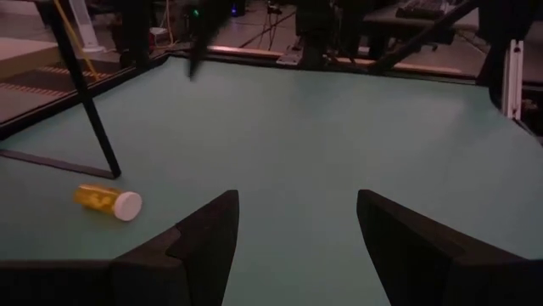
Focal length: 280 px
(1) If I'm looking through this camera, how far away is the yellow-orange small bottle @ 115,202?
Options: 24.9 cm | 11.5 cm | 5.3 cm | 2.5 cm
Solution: 24.9 cm
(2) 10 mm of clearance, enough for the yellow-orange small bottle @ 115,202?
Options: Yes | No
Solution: No
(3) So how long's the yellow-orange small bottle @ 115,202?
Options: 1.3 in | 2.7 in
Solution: 2.7 in
